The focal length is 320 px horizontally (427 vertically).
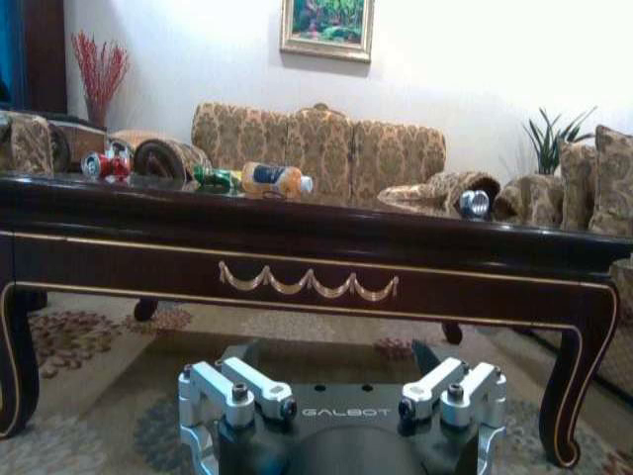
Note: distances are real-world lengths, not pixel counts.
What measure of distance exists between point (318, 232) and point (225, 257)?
0.24 meters

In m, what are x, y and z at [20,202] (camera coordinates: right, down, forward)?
(-0.708, -0.070, 0.753)

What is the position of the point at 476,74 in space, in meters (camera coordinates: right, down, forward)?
(1.395, -1.121, 2.848)

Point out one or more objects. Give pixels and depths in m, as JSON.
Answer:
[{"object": "silvery can", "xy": [474, 204], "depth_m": 0.968}, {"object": "bottle", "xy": [275, 179], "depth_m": 0.865}]

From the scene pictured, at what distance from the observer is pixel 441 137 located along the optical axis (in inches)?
101.99

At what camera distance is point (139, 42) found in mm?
2700

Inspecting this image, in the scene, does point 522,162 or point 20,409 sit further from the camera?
point 522,162

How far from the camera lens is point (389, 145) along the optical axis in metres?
2.56

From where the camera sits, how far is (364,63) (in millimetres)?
2816

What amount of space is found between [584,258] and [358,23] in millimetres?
2459

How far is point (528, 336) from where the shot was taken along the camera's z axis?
1720 mm

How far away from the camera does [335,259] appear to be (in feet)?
2.67

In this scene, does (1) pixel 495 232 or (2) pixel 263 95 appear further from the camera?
(2) pixel 263 95

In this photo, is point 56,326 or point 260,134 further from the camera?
point 260,134

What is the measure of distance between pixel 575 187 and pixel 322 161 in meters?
1.60

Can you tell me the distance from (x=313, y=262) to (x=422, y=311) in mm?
306

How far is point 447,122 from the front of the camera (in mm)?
2888

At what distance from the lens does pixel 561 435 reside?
0.90 m
